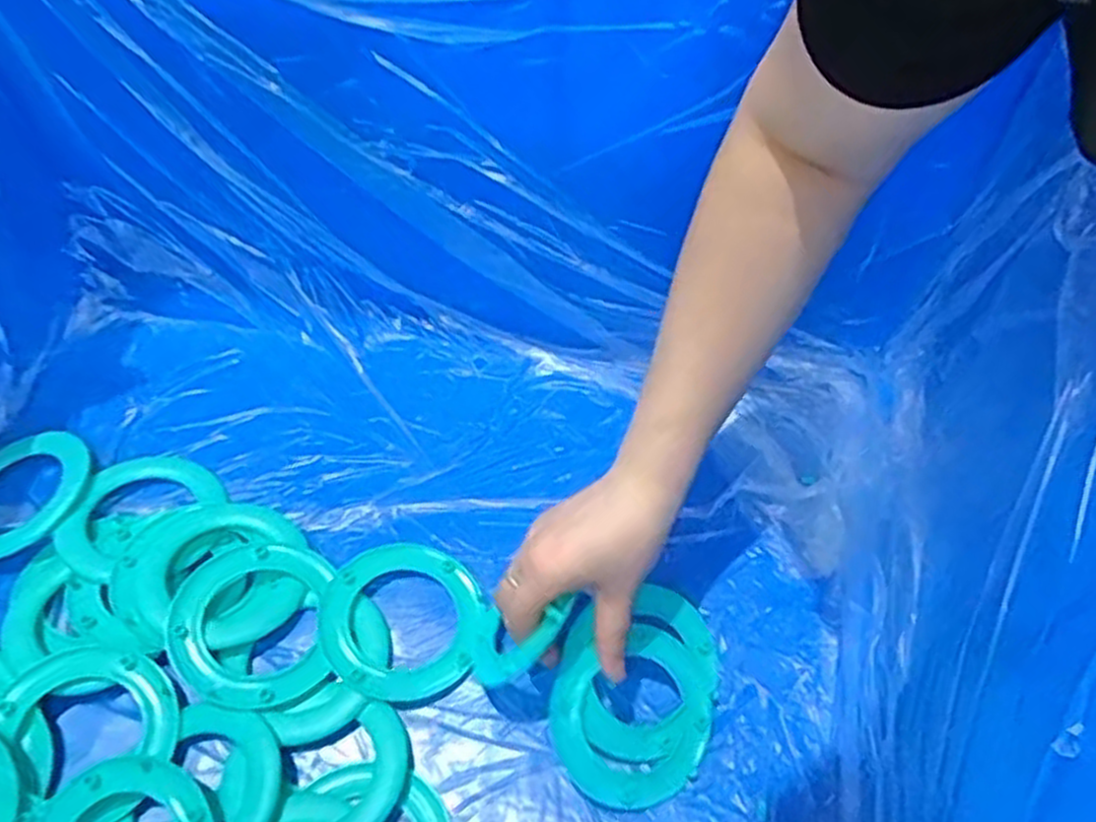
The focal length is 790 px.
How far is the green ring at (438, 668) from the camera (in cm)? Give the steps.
Opposite edges: (319, 606), (484, 606)
Real size ≈ 11.0 cm
Apparent size = 484 - 319 = 165 px
Depth = focal length · real size / apparent size = 790 · 11.0 / 165 = 52.7 cm
